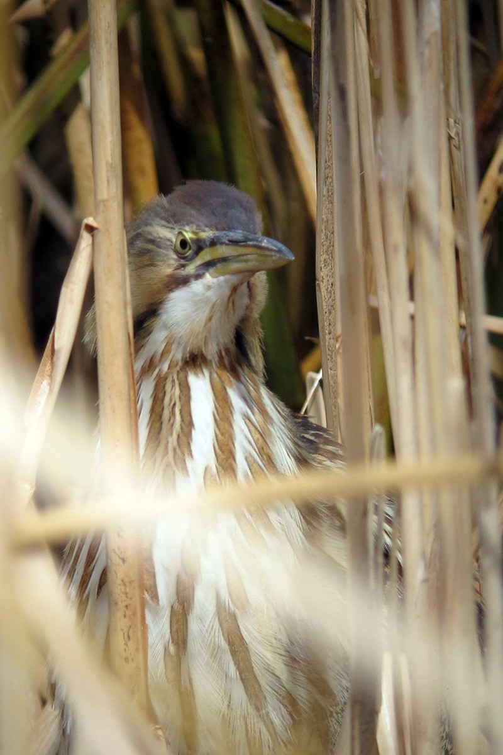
> what is distance of the dry reed stalk at (373,207) to the camera
That's 0.617 m.
